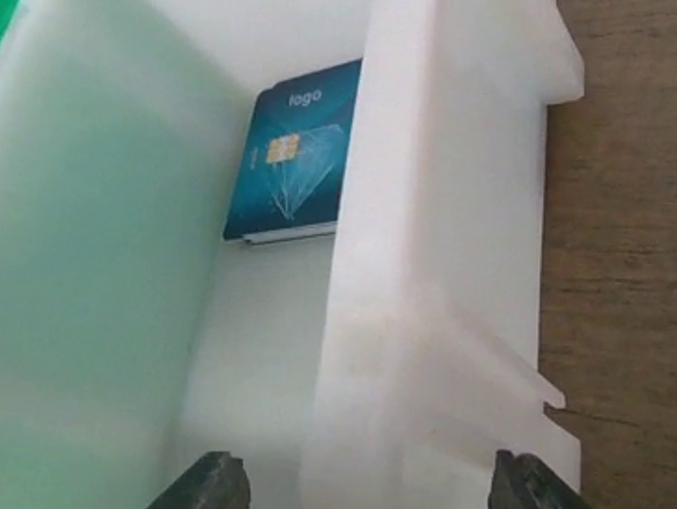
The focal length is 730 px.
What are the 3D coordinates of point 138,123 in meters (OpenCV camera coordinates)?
(-0.053, -0.035, 0.192)

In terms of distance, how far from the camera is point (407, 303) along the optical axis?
83mm

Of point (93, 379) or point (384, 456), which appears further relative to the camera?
point (93, 379)

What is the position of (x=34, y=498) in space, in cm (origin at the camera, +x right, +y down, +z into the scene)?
(-6.7, 5.4, 16.2)

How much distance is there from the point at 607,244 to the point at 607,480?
49 millimetres

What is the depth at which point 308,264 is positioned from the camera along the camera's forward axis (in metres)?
0.197

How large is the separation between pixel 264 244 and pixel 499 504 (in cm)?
13.0

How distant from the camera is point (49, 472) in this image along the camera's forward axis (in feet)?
0.544

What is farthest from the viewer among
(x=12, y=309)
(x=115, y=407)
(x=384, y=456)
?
(x=115, y=407)

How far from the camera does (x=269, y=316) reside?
19.6 centimetres

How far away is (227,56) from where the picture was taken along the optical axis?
211 millimetres

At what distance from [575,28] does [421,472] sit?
13.9 centimetres

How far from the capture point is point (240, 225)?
20.7cm

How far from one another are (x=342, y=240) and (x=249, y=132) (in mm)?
138

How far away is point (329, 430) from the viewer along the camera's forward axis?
81mm

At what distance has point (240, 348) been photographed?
0.197 meters

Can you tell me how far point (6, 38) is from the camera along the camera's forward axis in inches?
6.79

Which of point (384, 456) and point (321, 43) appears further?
point (321, 43)

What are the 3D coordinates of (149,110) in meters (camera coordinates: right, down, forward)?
(-0.051, -0.039, 0.195)

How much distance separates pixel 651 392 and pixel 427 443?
68 millimetres

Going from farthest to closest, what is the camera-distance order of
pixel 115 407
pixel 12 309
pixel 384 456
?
pixel 115 407
pixel 12 309
pixel 384 456

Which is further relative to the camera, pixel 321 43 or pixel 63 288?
pixel 321 43
